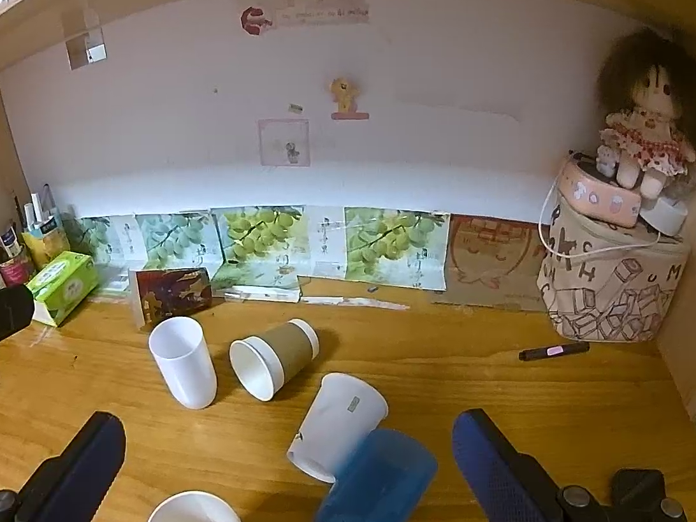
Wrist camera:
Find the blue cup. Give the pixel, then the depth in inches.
column 377, row 491, 11in
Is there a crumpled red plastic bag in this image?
no
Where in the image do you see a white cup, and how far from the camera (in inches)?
column 184, row 363, 14in
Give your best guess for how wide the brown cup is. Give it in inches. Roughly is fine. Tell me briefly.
About 2in.
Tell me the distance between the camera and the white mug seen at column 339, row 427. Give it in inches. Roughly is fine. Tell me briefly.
Somewhere near 13in.
